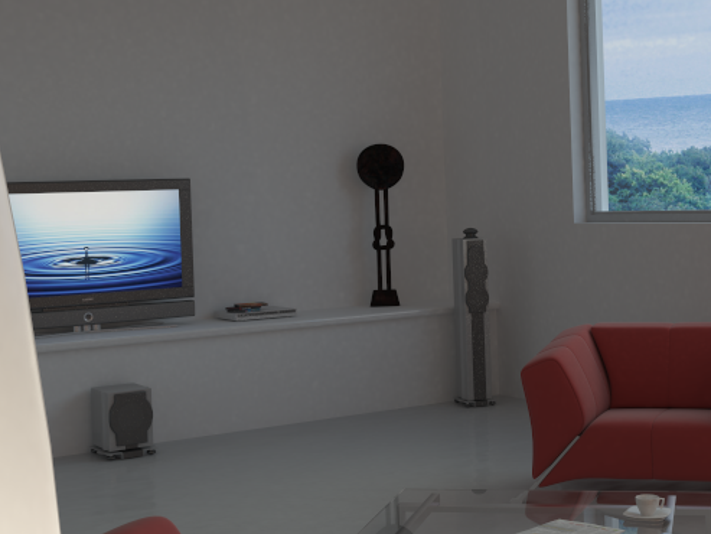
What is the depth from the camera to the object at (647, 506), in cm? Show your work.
Edges: (626, 508), (672, 512)
True size parallel to the image plane ≈ 15.7 cm
Size in pixels = √((672 − 626)² + (512 − 508)²) = 46 px
Focal length ≈ 1280 px
Depth = focal length × true size / size in pixels = 1280 × 15.7 / 46 = 436.9 cm
